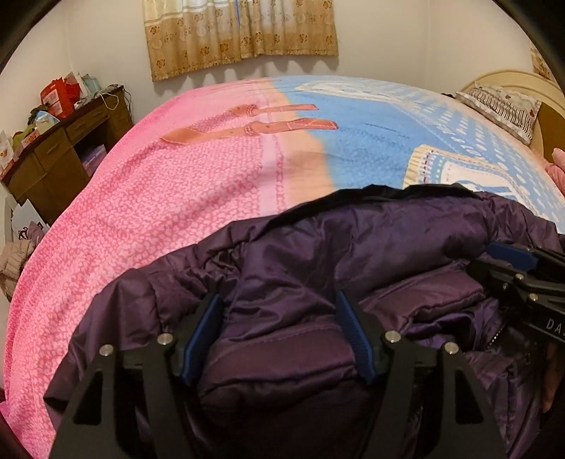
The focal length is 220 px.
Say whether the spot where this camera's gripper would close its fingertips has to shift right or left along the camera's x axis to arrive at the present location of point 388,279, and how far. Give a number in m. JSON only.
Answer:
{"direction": "right", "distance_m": 0.069}

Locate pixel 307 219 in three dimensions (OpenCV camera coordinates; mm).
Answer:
(22, -14, 147)

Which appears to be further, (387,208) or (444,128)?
(444,128)

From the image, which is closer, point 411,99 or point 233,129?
point 233,129

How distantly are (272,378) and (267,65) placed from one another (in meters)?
1.81

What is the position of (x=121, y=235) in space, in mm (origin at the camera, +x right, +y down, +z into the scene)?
(-139, -4, 163)

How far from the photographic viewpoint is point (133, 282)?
0.11 metres

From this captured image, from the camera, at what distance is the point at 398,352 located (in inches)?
2.40

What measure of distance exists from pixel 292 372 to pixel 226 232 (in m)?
0.10

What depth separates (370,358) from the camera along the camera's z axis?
6.3 centimetres

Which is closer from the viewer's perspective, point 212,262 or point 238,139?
point 212,262

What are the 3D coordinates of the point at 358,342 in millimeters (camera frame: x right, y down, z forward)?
(34, 41, 76)

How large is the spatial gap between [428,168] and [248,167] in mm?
210

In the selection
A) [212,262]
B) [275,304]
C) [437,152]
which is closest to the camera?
[275,304]

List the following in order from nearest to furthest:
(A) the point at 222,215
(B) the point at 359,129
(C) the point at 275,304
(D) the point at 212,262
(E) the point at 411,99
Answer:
(C) the point at 275,304, (D) the point at 212,262, (A) the point at 222,215, (B) the point at 359,129, (E) the point at 411,99

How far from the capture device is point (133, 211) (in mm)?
183

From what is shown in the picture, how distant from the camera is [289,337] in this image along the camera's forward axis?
0.318 feet

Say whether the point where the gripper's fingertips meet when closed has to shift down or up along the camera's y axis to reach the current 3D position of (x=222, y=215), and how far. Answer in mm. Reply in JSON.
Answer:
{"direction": "up", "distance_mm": 55}

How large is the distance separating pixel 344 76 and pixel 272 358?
1071 millimetres

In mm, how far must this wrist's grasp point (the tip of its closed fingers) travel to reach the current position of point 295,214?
56

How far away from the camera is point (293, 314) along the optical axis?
0.345ft

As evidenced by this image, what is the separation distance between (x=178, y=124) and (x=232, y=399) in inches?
17.89

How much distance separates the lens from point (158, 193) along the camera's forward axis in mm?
200

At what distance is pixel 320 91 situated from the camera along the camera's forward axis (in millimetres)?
477

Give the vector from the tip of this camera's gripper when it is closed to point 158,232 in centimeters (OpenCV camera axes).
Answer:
(-9.7, -4.1, 3.3)

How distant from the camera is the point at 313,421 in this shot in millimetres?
71

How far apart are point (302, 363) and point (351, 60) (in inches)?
76.67
